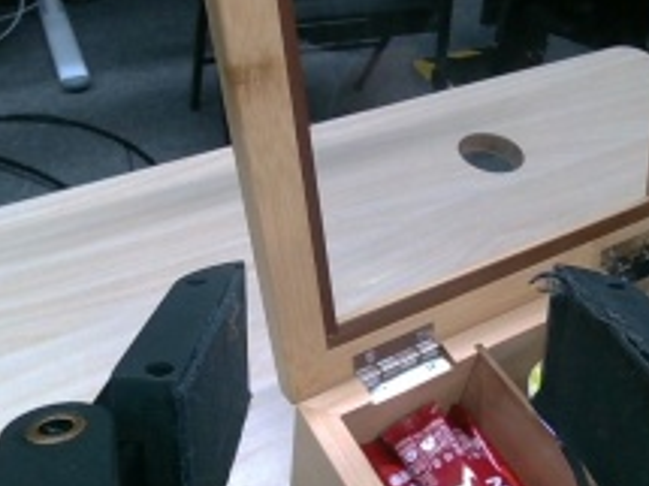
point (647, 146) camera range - 0.308 metres.
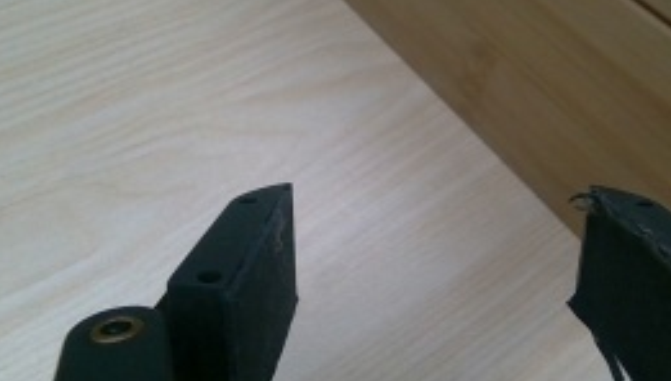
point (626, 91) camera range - 0.124 metres.
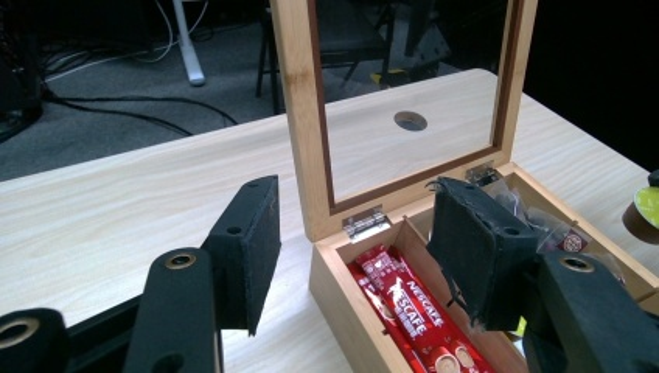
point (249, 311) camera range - 0.077 metres.
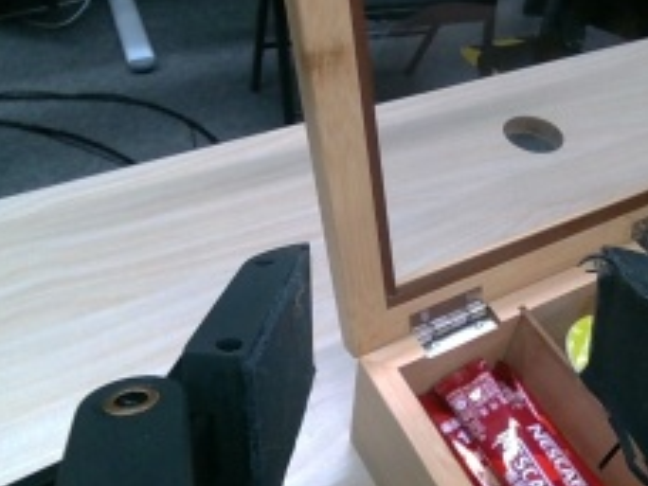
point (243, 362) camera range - 0.074 metres.
